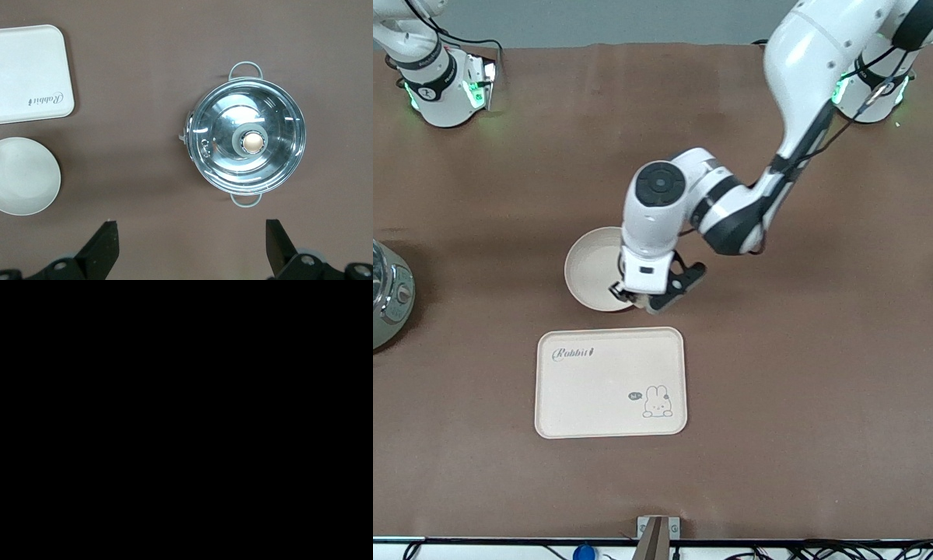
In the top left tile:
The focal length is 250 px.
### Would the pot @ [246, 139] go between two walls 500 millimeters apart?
yes

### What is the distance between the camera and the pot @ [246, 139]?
46.4 centimeters

